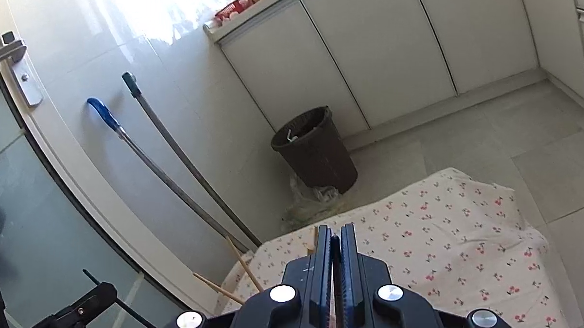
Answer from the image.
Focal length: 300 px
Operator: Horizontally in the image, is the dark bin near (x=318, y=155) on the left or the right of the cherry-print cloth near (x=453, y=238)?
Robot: left
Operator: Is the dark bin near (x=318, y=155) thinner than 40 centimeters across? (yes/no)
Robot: yes
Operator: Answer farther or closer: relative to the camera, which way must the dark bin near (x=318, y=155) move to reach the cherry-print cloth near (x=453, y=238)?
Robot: closer
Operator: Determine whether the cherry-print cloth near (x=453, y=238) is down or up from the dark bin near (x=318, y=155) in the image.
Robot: down
